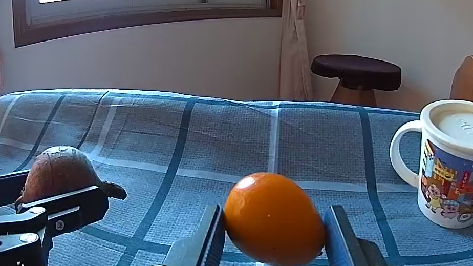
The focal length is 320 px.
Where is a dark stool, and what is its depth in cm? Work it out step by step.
Pixel: (356, 76)
Edges: (315, 75), (400, 86)
Size in pixels = sqrt((400 - 315)^2 + (86 - 75)^2) = 86 px
True size: about 55.8 cm
Depth = focal length * true size / size in pixels = 320 * 55.8 / 86 = 207.6 cm
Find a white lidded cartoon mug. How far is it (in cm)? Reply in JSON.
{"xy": [460, 168], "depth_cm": 22.4}
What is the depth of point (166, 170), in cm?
32.3
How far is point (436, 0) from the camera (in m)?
1.899
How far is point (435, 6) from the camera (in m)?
1.918
